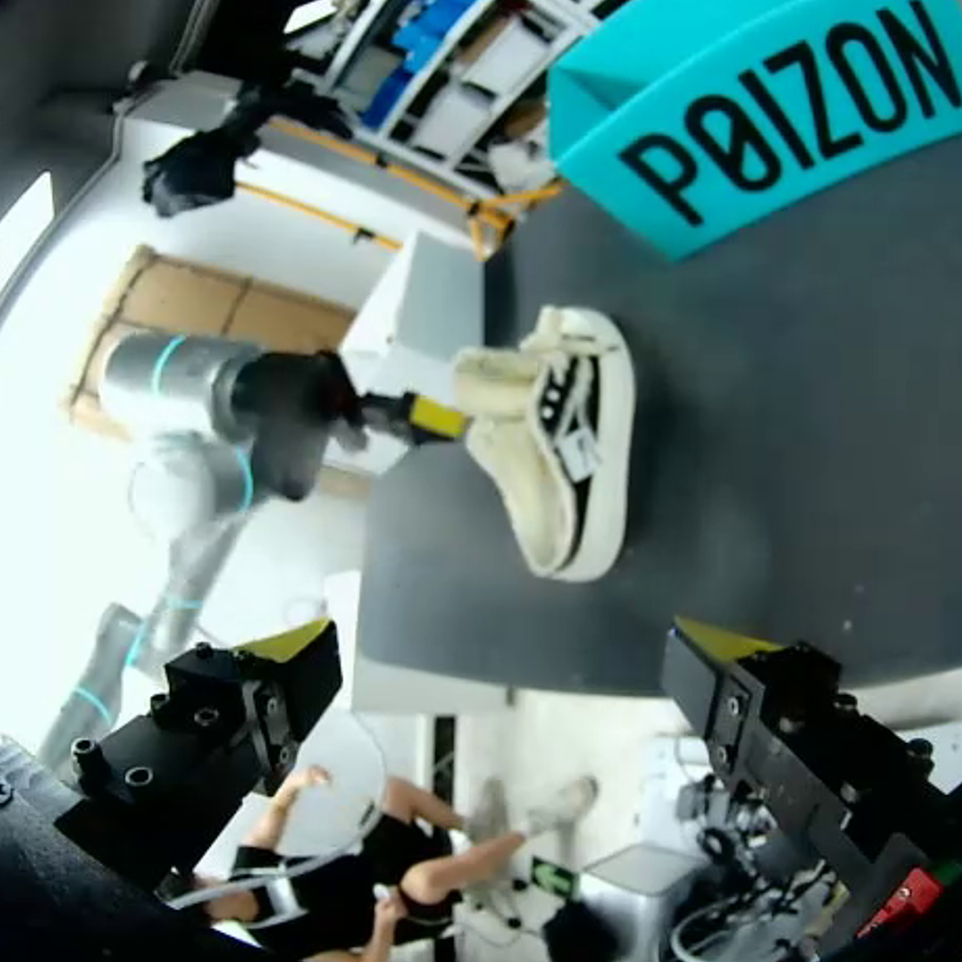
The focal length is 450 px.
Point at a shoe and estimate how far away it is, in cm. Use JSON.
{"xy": [548, 404], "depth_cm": 33.1}
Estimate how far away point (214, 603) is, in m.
1.281
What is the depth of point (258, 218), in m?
1.738
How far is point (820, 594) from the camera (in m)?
0.205
